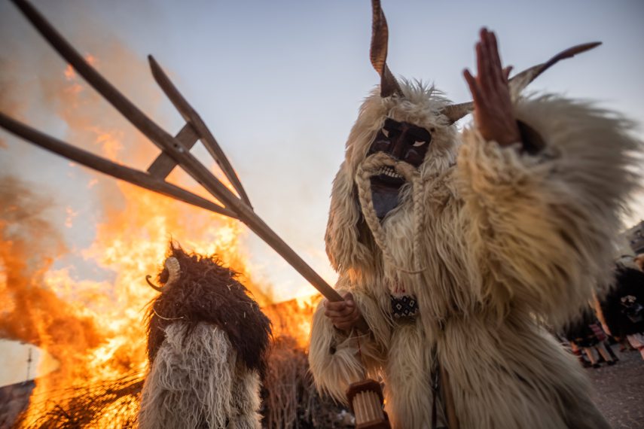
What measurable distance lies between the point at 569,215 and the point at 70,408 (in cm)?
523

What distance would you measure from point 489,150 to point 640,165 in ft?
1.97

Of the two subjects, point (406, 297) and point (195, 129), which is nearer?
point (195, 129)

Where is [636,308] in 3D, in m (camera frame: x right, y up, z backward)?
(4.68, -1.41, -4.65)

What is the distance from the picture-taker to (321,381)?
1.94 m

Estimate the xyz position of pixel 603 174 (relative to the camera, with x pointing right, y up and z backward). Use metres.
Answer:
(1.09, 0.16, -1.20)

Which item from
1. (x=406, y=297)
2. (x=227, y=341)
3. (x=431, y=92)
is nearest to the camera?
(x=406, y=297)

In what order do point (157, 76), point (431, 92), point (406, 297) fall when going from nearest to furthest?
point (157, 76)
point (406, 297)
point (431, 92)

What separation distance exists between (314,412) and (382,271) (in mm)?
7977

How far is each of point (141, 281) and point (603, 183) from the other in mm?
6751

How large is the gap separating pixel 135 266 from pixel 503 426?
22.7 ft

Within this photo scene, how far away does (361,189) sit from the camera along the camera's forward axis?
193cm

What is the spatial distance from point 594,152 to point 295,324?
10.3 meters

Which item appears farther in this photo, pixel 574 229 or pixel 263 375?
pixel 263 375

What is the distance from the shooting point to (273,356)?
8781mm

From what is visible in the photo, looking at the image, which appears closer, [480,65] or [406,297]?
[480,65]

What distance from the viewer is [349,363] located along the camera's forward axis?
74.4 inches

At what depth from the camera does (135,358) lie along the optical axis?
20.2ft

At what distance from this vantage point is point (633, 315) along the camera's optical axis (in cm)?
466

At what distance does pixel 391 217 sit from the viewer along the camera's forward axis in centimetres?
188

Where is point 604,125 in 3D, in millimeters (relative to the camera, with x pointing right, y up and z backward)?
(1102, 348, -1217)

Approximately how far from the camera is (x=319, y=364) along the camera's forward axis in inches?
76.5

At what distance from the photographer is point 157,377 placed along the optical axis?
233 cm
